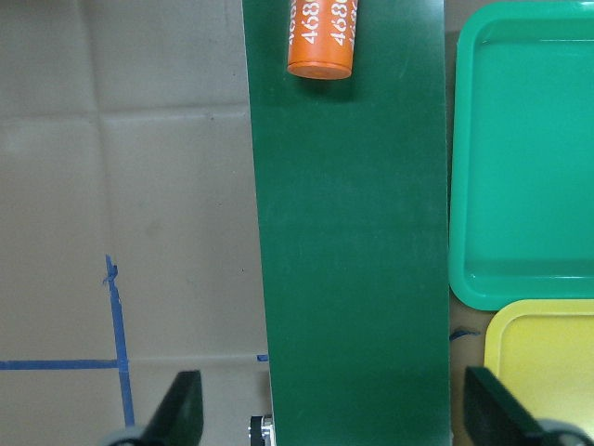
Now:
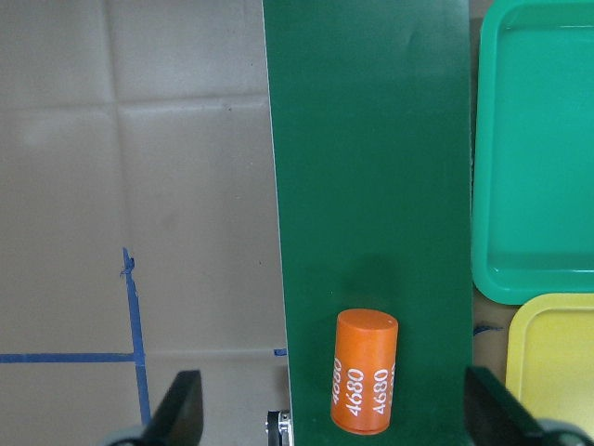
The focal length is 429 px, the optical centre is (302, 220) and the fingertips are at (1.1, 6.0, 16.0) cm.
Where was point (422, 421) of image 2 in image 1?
[403, 422]
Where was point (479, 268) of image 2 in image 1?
[456, 275]
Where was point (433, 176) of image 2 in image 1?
[410, 184]
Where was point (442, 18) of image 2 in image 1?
[417, 32]
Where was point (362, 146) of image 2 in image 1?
[340, 153]
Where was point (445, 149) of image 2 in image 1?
[422, 158]
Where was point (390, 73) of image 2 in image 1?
[367, 84]
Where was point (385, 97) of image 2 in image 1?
[363, 106]
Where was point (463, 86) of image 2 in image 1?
[439, 99]
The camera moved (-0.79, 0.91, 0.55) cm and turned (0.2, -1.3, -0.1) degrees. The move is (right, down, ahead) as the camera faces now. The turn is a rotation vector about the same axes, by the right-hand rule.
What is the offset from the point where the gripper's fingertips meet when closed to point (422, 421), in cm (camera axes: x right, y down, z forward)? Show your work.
Same point in image 1: (403, 422)
Lens distortion: small
Corrected for the turn = (403, 422) rotated by (-0.2, 1.3, 0.1) degrees = (413, 425)
Disparity in x = 413 - 422 = -9 px, too small to triangulate
Depth by eye: about 35.1 cm
Right of the camera = (x - centre x) * depth / focal length = (422 - 302) * 35.1 / 429 = 9.8 cm
Down from the camera = (y - centre y) * depth / focal length = (421 - 220) * 35.1 / 429 = 16.4 cm
From the fingertips = (right, down, depth) - fingertips = (9.8, 16.4, 35.1) - (1.1, 6.0, 16.0) = (8.7, 10.4, 19.1) cm
Between the fingers? no
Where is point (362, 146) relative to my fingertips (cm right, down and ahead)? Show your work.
Same point in image 1: (340, 153)
Lens distortion: small, but there's too little parallax to triangulate reliably
Depth by eye: about 32.3 cm
Right of the camera = (x - centre x) * depth / focal length = (362 - 302) * 32.3 / 429 = 4.5 cm
Down from the camera = (y - centre y) * depth / focal length = (146 - 220) * 32.3 / 429 = -5.6 cm
From the fingertips = (right, down, depth) - fingertips = (4.5, -5.6, 32.3) - (1.1, 6.0, 16.0) = (3.4, -11.6, 16.3) cm
Between the fingers? no
